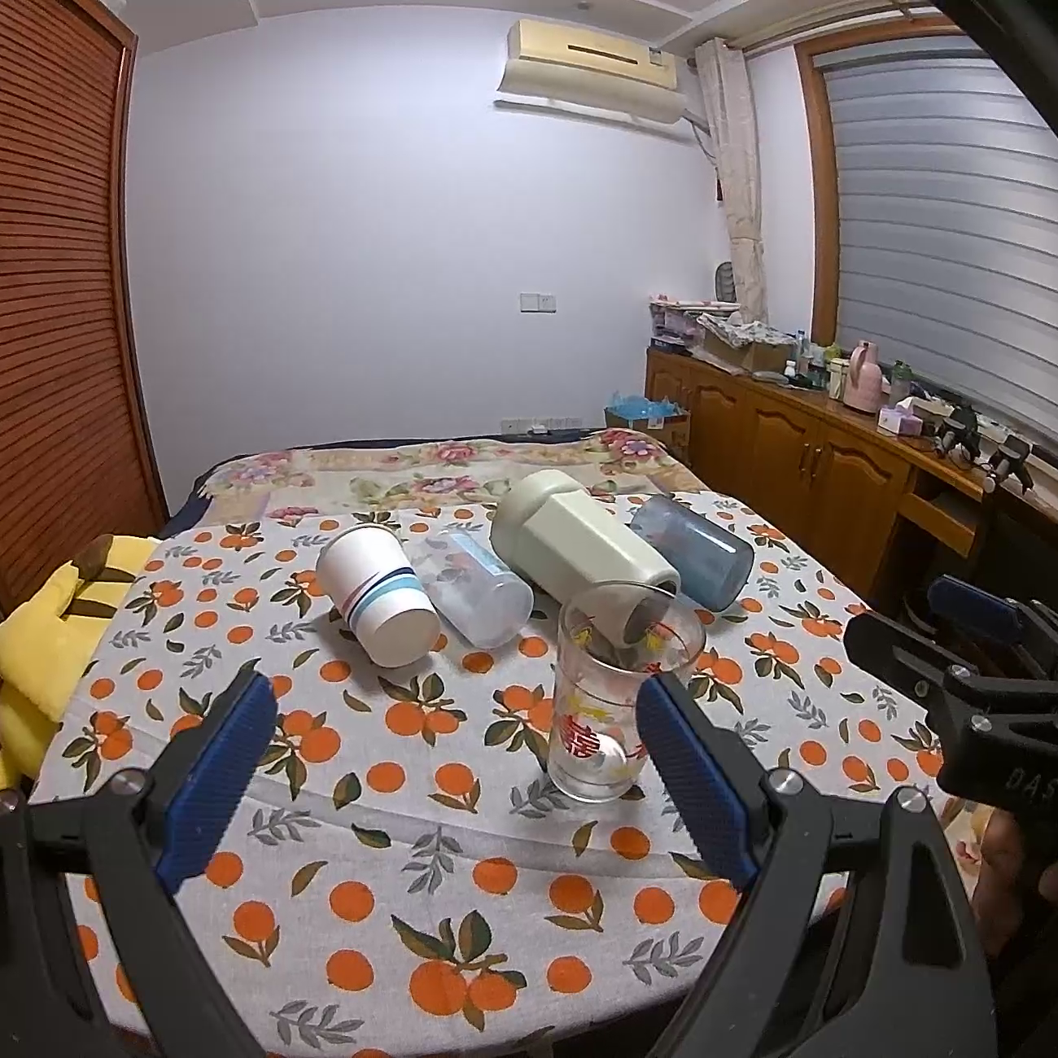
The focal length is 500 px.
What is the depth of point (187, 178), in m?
1.481
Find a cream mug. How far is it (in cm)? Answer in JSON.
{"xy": [577, 546], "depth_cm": 33.5}
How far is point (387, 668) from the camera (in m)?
0.323
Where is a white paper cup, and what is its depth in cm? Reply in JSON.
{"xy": [378, 595], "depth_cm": 30.9}
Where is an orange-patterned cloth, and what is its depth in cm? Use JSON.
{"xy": [430, 880], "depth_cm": 19.3}
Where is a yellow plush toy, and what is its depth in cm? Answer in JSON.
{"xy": [48, 644], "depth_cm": 40.7}
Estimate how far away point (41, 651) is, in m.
0.397
